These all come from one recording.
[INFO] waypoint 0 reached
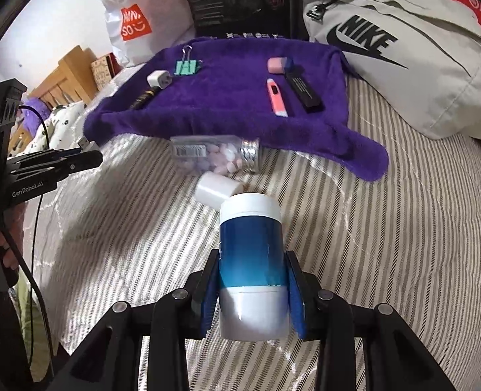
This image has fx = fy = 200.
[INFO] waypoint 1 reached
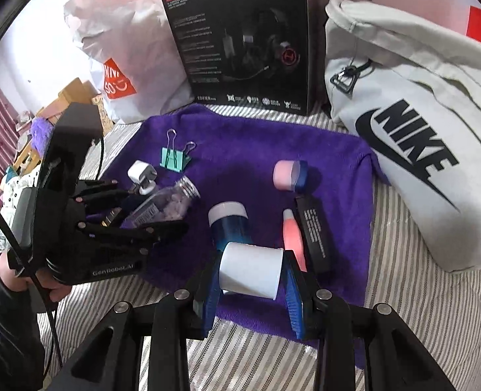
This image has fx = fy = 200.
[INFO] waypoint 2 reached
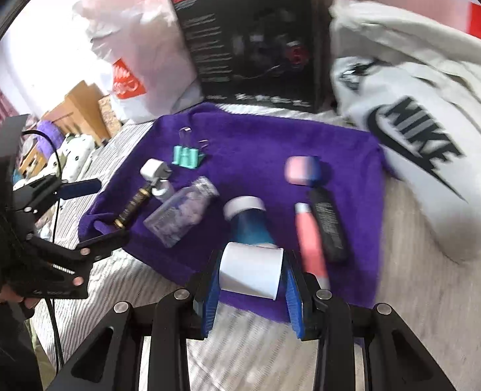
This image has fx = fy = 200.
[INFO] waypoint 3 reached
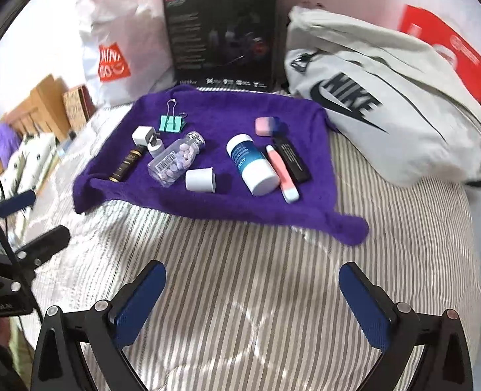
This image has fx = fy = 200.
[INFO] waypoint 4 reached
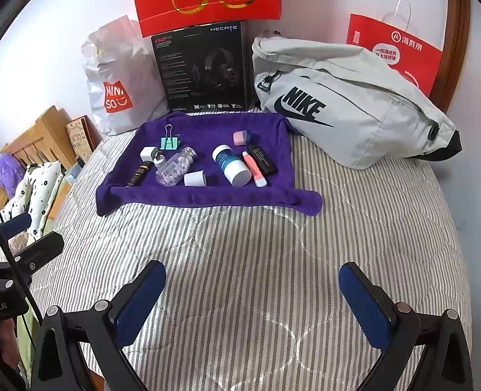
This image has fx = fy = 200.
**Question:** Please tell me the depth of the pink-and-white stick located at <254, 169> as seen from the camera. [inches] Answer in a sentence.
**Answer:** The camera is 13.2in from the pink-and-white stick located at <254, 169>.

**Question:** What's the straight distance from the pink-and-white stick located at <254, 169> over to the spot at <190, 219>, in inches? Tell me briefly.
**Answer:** 5.2in

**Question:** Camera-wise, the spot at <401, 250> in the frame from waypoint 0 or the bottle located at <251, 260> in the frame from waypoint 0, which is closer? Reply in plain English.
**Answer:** The bottle located at <251, 260> in the frame from waypoint 0, it seems.

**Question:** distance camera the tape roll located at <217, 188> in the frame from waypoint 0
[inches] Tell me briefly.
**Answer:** About 6.1in from the camera.

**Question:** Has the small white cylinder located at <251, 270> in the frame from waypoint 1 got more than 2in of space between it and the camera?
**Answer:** Yes

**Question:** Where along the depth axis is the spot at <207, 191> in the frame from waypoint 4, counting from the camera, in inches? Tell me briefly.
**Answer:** Around 11.5in.

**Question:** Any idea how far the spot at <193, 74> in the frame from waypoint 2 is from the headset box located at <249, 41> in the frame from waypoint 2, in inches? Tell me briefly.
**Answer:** Approximately 5.4in.

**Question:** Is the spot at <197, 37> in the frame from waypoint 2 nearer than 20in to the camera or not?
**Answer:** Yes

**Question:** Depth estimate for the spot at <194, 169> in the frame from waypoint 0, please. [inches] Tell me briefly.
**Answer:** 7.1in from the camera.

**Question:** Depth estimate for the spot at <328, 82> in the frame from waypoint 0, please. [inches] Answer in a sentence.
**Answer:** Its depth is about 8.3in.

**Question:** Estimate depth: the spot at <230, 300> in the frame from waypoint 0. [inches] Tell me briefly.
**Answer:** Somewhere near 3.4in.

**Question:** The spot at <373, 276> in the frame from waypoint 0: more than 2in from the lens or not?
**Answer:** Yes

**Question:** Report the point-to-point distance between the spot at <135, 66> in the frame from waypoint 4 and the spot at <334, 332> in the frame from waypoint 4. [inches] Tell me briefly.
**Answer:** Close to 24.2in.

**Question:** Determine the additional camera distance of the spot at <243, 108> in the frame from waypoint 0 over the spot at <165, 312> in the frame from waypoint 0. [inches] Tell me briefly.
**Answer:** Estimated 6.4in.

